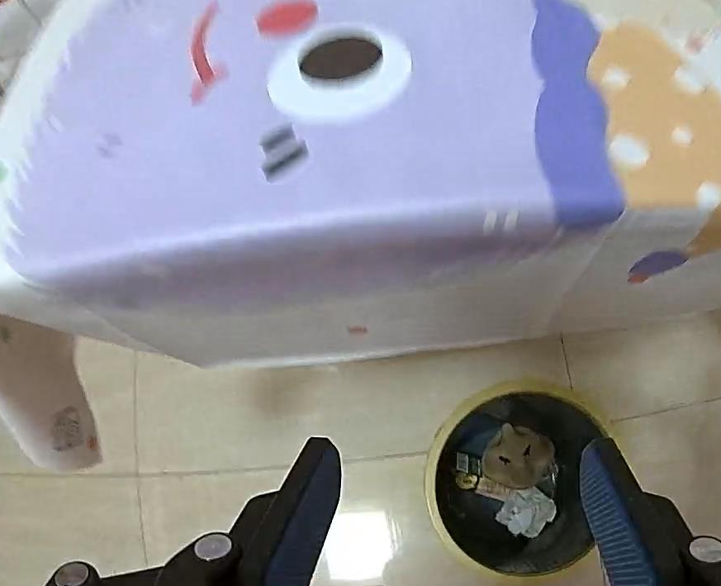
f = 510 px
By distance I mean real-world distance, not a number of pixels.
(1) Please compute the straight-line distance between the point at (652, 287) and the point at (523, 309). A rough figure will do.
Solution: 3 inches.
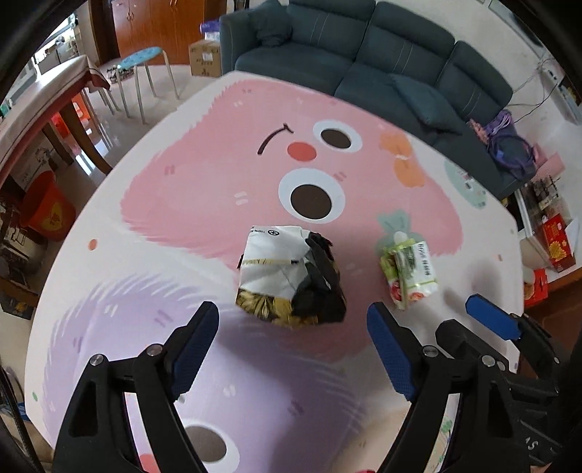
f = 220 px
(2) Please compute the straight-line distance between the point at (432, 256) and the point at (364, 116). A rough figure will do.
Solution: 9 inches.
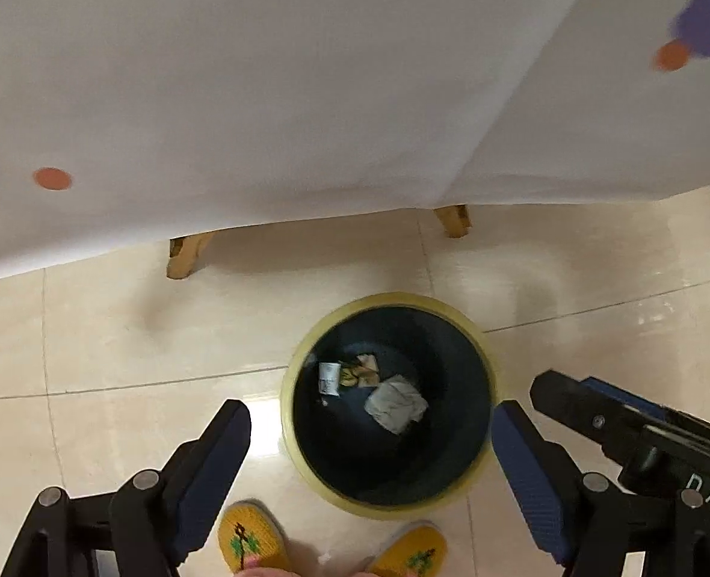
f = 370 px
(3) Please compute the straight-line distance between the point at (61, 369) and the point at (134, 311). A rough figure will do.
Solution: 8 inches.
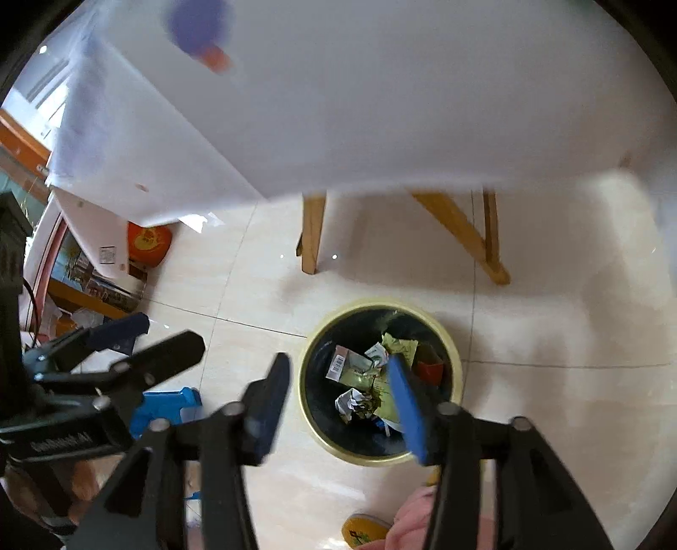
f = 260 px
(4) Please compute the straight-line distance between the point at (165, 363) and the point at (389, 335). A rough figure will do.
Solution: 16 inches.
